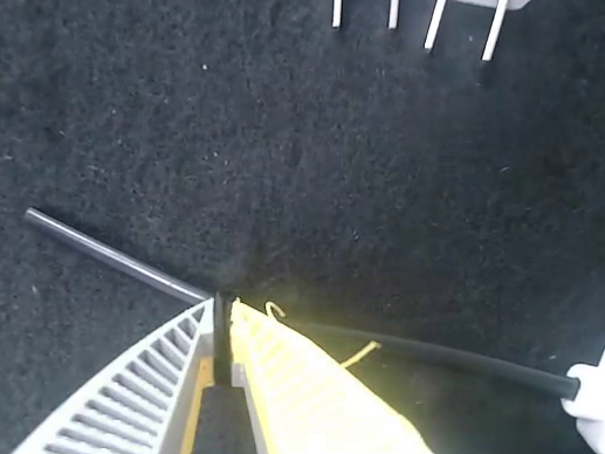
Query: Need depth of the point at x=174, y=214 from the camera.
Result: 4.9 inches.
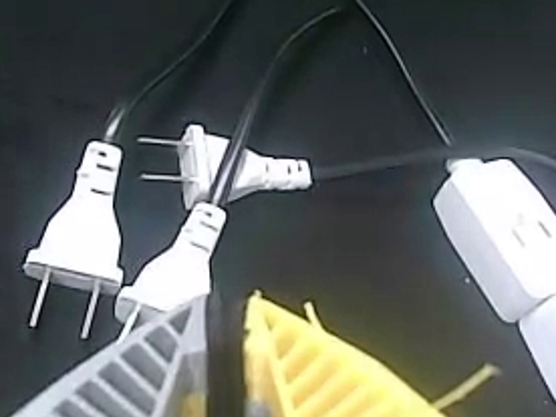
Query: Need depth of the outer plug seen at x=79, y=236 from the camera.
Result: 9.2 inches.
